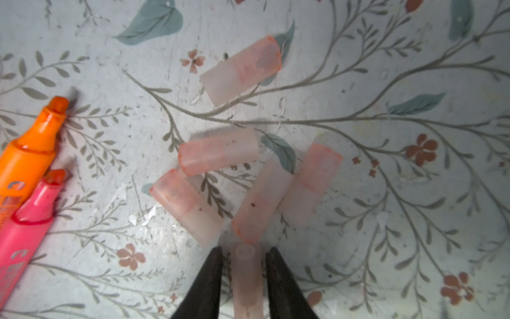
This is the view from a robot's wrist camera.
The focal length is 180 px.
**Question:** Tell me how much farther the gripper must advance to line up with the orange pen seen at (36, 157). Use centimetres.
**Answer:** Roughly 0.9 cm.

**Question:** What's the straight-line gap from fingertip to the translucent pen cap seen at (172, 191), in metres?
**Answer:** Roughly 0.052 m.

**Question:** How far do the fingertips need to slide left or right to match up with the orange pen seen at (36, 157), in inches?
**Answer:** Left by 3.8 in.

